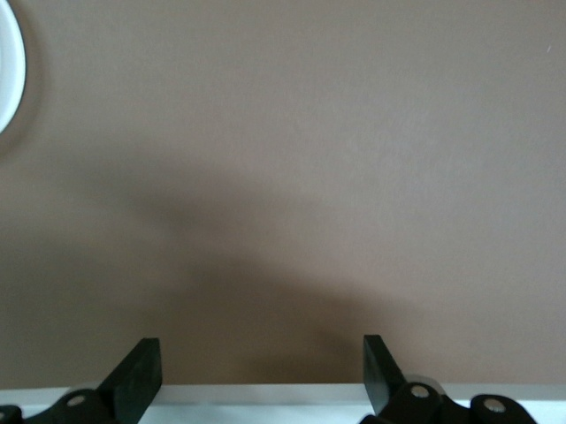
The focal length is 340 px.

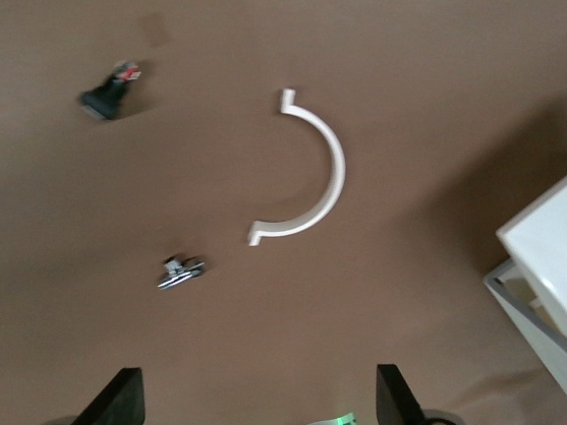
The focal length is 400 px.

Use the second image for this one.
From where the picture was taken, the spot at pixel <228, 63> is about 435 mm away.
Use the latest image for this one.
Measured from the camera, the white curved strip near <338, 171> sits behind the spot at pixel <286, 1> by 66 mm.
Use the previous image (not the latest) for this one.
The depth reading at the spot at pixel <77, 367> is 297 mm.
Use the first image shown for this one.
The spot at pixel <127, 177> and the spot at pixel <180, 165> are 44 mm apart.
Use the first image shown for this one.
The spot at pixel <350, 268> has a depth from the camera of 277 mm.
